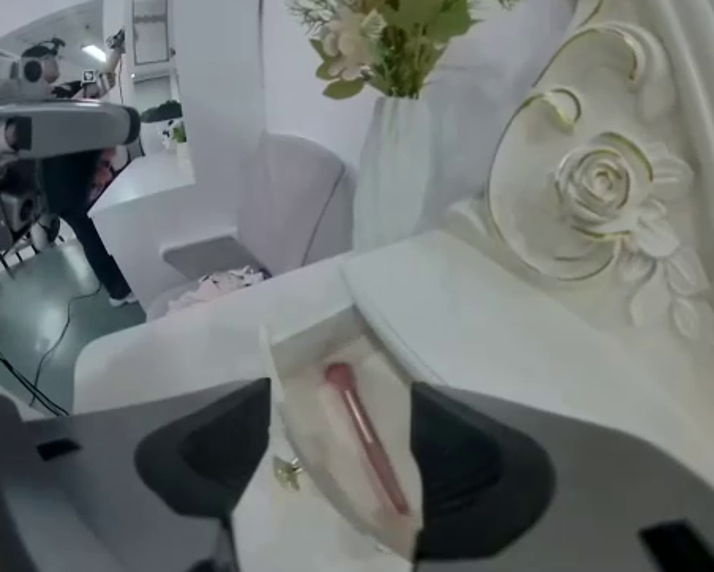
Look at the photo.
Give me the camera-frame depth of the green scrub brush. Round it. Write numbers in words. green scrub brush not visible
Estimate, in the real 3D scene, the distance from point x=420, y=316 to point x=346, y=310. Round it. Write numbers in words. six centimetres
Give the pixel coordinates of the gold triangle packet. not in frame
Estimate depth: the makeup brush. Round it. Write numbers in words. sixteen centimetres
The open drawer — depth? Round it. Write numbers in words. sixteen centimetres
